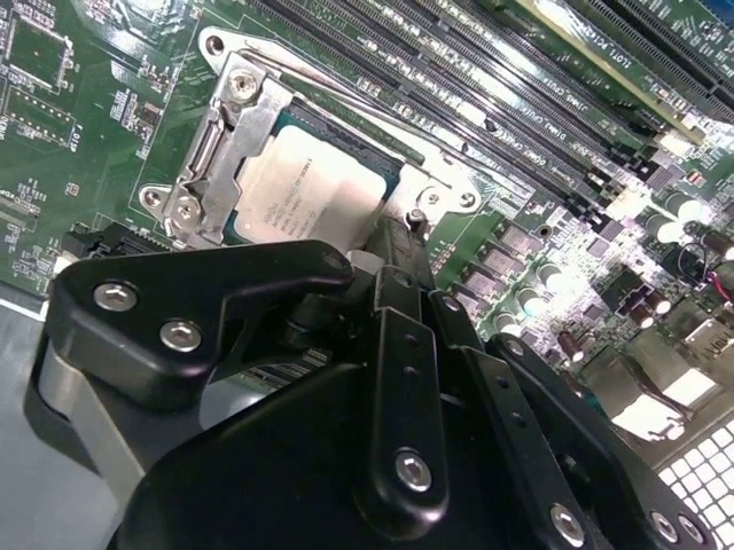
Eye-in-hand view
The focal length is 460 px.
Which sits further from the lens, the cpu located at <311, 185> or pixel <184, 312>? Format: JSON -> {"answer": "cpu located at <311, 185>"}
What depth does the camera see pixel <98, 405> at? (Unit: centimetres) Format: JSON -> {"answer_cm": 6.5}
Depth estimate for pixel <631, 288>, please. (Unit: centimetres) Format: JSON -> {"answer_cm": 17.0}
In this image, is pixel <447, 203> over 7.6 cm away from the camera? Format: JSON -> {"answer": true}
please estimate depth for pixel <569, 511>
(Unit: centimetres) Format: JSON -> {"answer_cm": 6.7}
